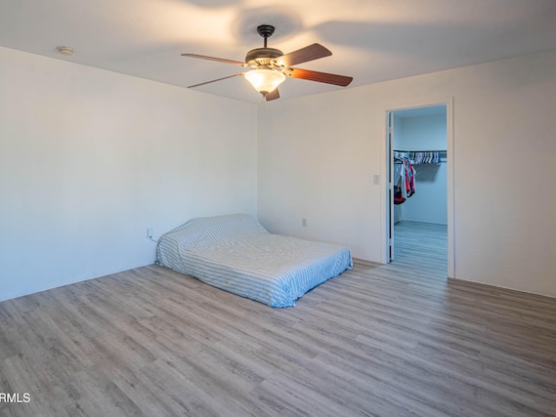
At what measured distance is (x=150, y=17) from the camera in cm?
242

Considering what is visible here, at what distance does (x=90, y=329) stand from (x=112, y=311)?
0.35 metres

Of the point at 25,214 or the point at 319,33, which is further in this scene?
the point at 25,214

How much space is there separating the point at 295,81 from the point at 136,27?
2148 mm

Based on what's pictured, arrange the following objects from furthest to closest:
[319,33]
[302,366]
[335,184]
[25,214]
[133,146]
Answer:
1. [335,184]
2. [133,146]
3. [25,214]
4. [319,33]
5. [302,366]

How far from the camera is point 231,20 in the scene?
246 centimetres

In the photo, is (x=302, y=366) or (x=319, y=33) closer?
(x=302, y=366)

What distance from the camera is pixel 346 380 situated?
1984 mm

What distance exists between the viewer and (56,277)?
3515 millimetres

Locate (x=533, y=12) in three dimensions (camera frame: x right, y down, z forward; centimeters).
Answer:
(189, -145, 238)

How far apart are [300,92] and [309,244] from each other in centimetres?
231

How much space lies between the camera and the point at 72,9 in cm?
232

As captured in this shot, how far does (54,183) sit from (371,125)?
13.0ft

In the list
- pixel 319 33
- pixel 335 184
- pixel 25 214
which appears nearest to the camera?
pixel 319 33

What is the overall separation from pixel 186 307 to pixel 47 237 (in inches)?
70.5

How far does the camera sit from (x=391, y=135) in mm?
4453

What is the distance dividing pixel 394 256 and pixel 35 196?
466cm

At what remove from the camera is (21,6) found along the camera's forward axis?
7.50 feet

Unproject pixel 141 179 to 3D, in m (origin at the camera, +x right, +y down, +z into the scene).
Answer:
(-1.82, -0.39, 4.18)

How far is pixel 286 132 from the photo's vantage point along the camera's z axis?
534 centimetres

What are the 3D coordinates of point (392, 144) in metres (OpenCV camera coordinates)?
(1.60, -0.90, 4.46)

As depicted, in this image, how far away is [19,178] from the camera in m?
3.19

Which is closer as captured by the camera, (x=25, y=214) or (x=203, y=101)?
(x=25, y=214)
